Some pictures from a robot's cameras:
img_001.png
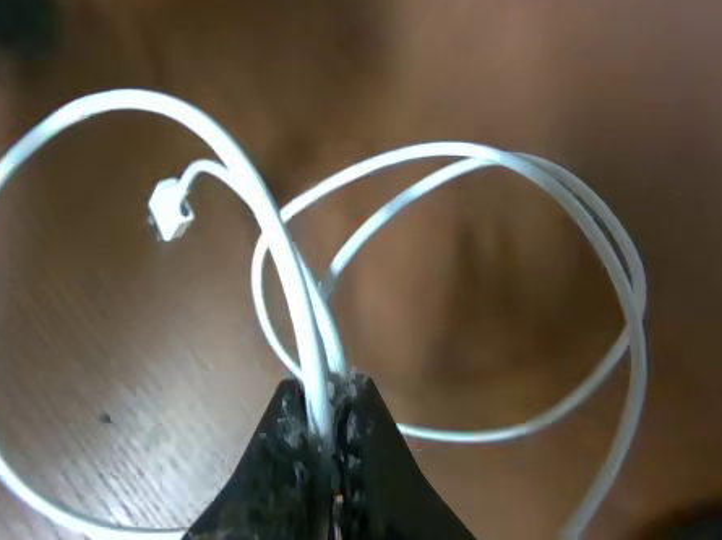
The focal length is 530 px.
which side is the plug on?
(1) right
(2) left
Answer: (2) left
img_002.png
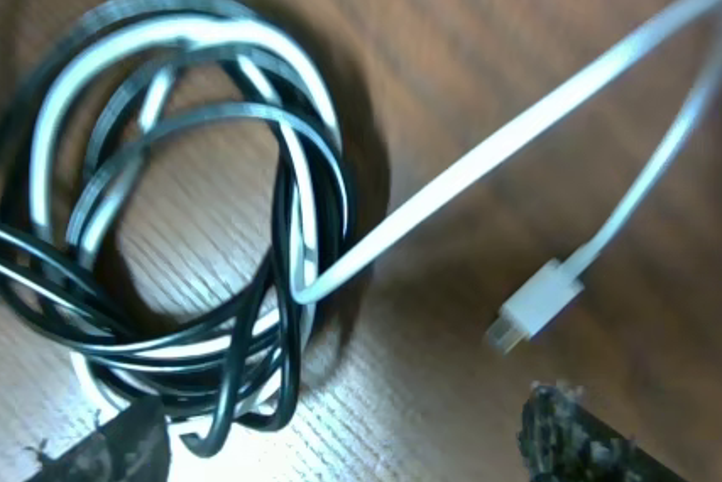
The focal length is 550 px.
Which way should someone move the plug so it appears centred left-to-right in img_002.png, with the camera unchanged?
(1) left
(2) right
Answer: (1) left
